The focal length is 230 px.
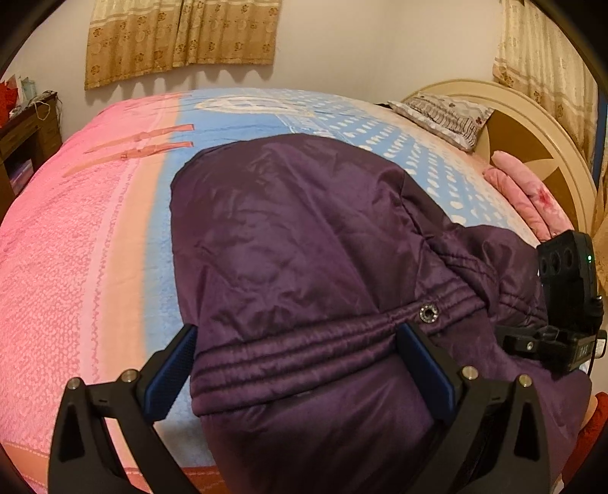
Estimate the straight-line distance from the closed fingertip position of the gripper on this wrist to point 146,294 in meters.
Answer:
0.159

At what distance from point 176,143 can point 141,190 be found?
19.8 centimetres

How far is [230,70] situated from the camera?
4.303ft

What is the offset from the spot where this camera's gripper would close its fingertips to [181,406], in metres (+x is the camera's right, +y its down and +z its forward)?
(-0.087, 0.077, 0.004)

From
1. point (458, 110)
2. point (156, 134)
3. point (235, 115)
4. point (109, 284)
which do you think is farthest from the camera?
point (458, 110)

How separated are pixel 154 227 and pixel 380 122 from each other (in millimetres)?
937

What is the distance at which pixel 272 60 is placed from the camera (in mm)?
1309

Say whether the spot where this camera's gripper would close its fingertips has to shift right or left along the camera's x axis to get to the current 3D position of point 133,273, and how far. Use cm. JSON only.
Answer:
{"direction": "left", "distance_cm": 17.3}

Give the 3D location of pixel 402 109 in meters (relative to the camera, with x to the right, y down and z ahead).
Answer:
(0.604, -0.853, 1.012)

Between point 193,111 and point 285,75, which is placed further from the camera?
point 285,75

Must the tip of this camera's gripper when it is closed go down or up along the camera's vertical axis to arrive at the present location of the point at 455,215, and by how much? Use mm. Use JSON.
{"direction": "up", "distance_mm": 133}

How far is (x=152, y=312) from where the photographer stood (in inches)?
7.17

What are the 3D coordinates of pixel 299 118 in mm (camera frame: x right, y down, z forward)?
(11, -442, 633)

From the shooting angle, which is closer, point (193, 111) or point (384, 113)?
point (193, 111)

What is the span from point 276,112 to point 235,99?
9.45 inches

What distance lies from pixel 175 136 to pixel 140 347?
502mm

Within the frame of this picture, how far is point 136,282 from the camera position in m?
0.196

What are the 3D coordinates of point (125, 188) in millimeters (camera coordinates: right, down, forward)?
(-288, -121, 302)

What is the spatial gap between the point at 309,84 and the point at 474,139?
55.39 inches

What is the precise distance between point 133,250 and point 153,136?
422 millimetres

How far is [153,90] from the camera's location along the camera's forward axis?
1.189 m

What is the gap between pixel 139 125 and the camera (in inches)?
19.83

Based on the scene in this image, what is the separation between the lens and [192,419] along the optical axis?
13.1 centimetres

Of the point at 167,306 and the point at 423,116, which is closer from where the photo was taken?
the point at 167,306

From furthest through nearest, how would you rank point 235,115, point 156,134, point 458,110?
point 458,110
point 235,115
point 156,134

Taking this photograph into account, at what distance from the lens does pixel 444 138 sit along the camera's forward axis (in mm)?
913

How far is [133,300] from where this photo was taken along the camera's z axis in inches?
7.21
